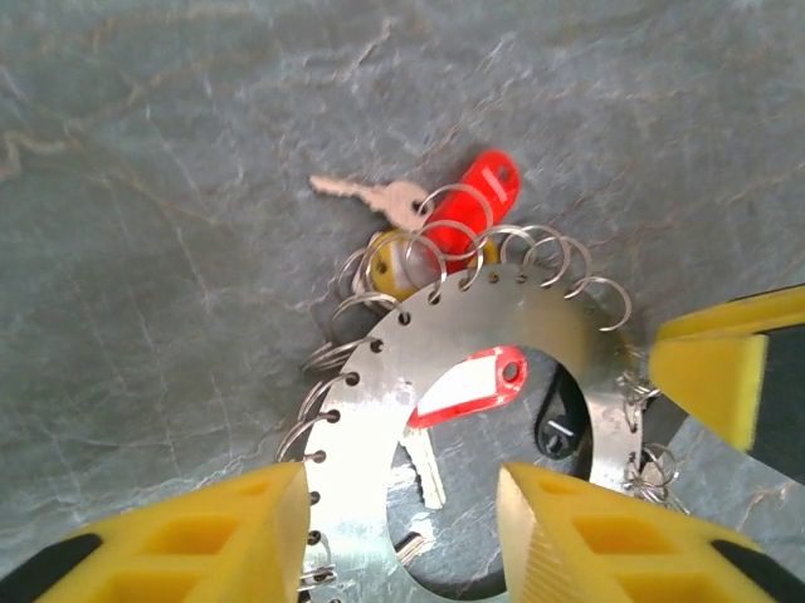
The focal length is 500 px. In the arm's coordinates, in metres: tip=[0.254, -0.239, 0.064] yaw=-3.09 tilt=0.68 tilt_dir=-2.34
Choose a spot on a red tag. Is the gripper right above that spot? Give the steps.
Red tag: pixel (484, 382)
Going straight down, the gripper lands at: (317, 429)
Error right in the image ≈ 0.058 m
Error up in the image ≈ 0.007 m
Image right, in the arm's axes = (cos(yaw), sin(yaw)) = (cos(-3.09), sin(-3.09)) = (-0.999, -0.052)
Image up, in the arm's axes = (-sin(yaw), cos(yaw)) = (0.052, -0.999)
Move = error right × image right + error up × image up = 0.058 × (-0.999, -0.052) + 0.007 × (0.052, -0.999) = (-0.058, -0.010) m
Target = tip + move = (0.254, -0.239) + (-0.058, -0.010) = (0.196, -0.249) m
Length of the move = √((-0.058)² + (-0.010)²) = 0.059 m
Lined up (within 0.02 m)? 0.059 ≥ 0.02, so no
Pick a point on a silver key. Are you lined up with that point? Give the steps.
Silver key: pixel (415, 440)
Going straight down, the gripper lands at: (317, 429)
Error right in the image ≈ 0.036 m
Error up in the image ≈ -0.010 m
Image right, in the arm's axes = (cos(yaw), sin(yaw)) = (cos(-3.09), sin(-3.09)) = (-0.999, -0.052)
Image up, in the arm's axes = (-sin(yaw), cos(yaw)) = (0.052, -0.999)
Move = error right × image right + error up × image up = 0.036 × (-0.999, -0.052) + (-0.010) × (0.052, -0.999) = (-0.036, 0.008) m
Target = tip + move = (0.254, -0.239) + (-0.036, 0.008) = (0.218, -0.231) m
Length of the move = √((-0.036)² + 0.008²) = 0.037 m
Lined up (within 0.02 m)? 0.037 ≥ 0.02, so no
